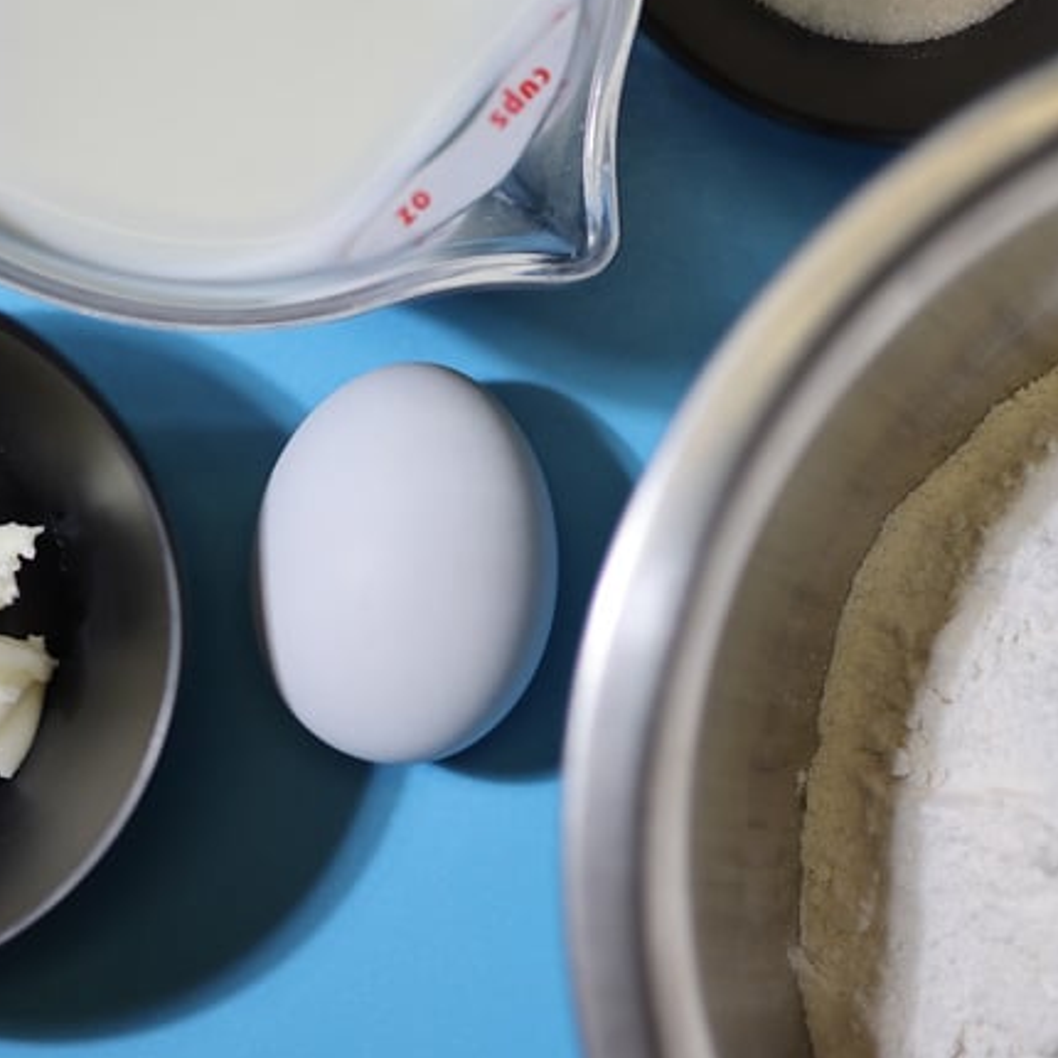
What's the range from the camera to the white egg located at (404, 567), in millimetres? Looks like 447 millimeters.
Determine the physical width of the white egg located at (404, 567). (Unit: millimetres) That'd be about 42 millimeters.
